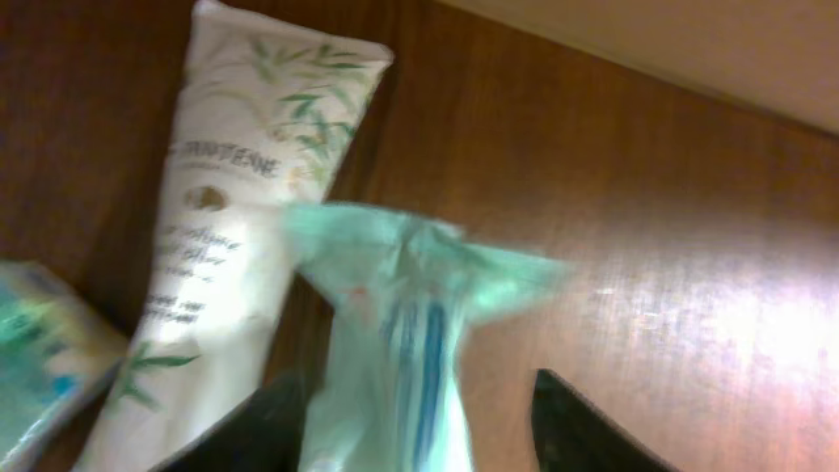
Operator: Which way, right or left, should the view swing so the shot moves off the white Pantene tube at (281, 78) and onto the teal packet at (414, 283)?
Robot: right
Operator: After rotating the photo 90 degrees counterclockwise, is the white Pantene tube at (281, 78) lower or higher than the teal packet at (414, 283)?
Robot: lower
